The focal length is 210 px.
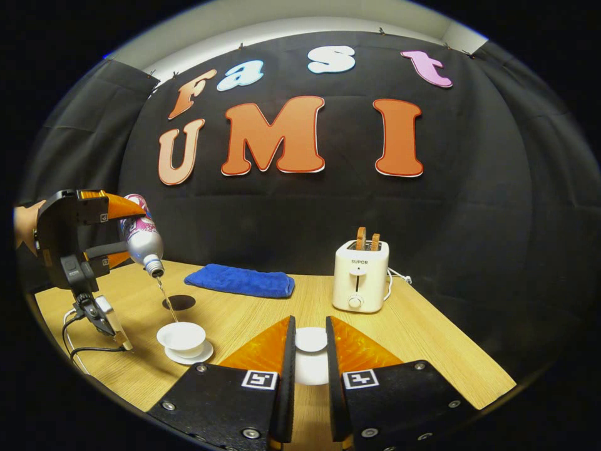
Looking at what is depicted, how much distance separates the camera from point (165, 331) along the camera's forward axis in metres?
0.21

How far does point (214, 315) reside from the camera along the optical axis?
0.39 metres

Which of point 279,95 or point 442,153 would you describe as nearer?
point 442,153

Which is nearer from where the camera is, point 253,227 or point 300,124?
point 300,124

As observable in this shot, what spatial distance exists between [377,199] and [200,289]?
2.035ft

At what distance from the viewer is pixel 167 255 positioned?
77.1 cm

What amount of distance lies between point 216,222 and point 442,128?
869 millimetres

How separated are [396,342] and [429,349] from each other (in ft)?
0.22

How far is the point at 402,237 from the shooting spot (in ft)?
1.85

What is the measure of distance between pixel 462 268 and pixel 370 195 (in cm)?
43.5

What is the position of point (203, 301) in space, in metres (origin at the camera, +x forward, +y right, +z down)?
(0.456, -0.262, 0.229)

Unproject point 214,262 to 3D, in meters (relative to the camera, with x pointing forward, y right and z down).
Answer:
(0.730, -0.343, 0.165)

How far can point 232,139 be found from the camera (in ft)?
2.10

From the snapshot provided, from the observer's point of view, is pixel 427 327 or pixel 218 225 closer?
pixel 427 327

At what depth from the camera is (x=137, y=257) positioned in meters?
0.22

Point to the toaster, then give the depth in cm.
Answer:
(361, 275), 39.2 cm

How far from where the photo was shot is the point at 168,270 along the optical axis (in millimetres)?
666

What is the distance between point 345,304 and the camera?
41.5 centimetres
